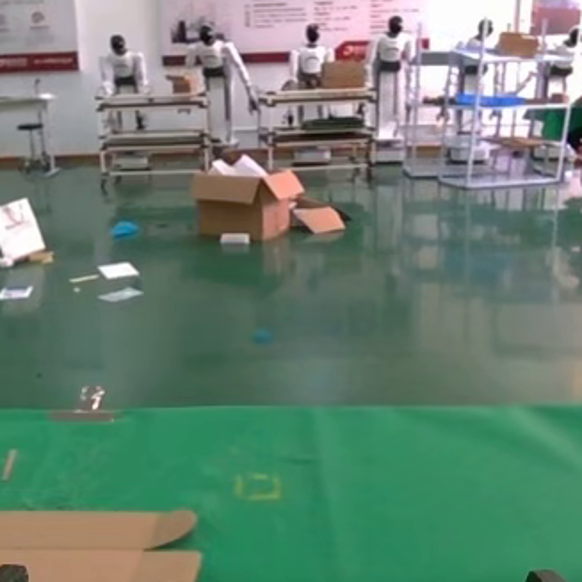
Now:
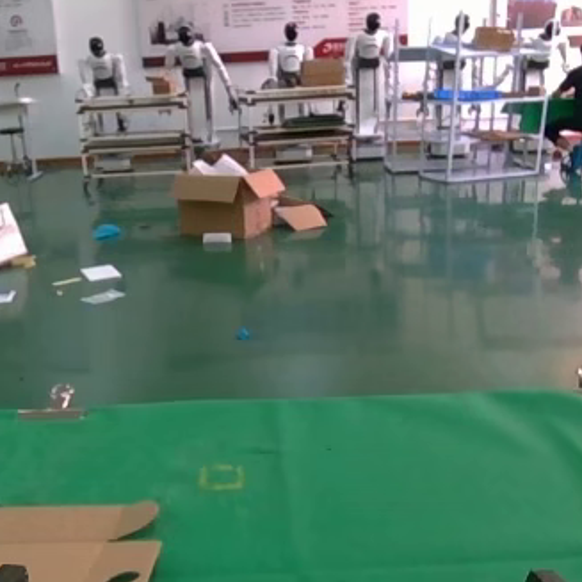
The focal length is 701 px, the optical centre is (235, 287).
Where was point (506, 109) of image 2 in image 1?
[528, 115]
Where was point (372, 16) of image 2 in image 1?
[395, 19]
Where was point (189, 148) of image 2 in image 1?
[208, 148]
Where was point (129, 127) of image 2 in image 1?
[147, 125]
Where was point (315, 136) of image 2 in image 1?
[334, 138]
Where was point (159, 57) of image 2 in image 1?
[179, 56]
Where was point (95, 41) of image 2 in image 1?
[116, 39]
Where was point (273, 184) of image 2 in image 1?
[292, 185]
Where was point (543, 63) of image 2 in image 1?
[566, 69]
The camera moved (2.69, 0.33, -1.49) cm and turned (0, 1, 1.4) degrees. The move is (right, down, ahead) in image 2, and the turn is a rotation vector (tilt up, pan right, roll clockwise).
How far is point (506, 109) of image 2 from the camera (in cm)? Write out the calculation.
Same point in image 1: (528, 115)
Lens distortion: small
Without the rotation = (528, 115) rotated by (0, -1, -1.4) degrees = (509, 109)
Parallax in x = 509 - 506 = 3 px, too small to triangulate
Depth ≈ 617.2 cm
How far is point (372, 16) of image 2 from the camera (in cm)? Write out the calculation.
Same point in image 1: (395, 19)
Lens distortion: small
Without the rotation = (395, 19) rotated by (0, -1, -1.4) degrees = (376, 16)
Parallax in x = 376 - 372 = 4 px, too small to triangulate
Depth ≈ 639.7 cm
